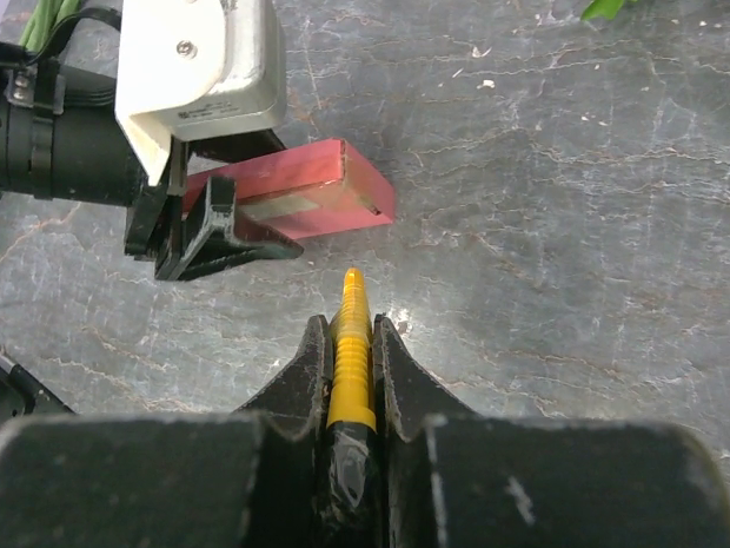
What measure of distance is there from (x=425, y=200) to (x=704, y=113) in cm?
15.8

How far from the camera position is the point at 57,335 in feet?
1.342

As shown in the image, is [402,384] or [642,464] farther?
[402,384]

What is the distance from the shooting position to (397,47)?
0.326 metres

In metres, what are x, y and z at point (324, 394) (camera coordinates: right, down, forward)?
(-0.008, 0.024, 0.091)

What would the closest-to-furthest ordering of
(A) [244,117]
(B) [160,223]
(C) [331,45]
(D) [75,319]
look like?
(A) [244,117] → (B) [160,223] → (C) [331,45] → (D) [75,319]

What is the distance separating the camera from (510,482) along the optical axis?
3.2 cm

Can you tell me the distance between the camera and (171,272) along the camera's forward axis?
0.770 ft

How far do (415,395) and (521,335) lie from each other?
0.627 feet

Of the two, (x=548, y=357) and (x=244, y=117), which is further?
(x=548, y=357)

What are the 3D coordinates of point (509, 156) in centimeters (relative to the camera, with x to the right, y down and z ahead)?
(8.9, -7.2, 28.2)

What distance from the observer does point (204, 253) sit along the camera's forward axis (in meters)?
0.239

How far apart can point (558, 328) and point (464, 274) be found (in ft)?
0.201

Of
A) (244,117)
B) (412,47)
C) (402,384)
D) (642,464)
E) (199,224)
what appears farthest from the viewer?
(412,47)

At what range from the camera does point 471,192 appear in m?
0.287

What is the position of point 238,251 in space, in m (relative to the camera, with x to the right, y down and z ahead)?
(-0.071, -0.012, 0.257)

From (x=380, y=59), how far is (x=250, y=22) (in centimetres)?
21.8

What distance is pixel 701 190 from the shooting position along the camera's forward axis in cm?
24.1

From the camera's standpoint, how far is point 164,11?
134 mm

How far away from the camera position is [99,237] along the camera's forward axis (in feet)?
1.344

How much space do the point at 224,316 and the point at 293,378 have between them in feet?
0.859

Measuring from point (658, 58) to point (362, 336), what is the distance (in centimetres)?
25.7

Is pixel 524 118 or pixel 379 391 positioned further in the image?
pixel 524 118
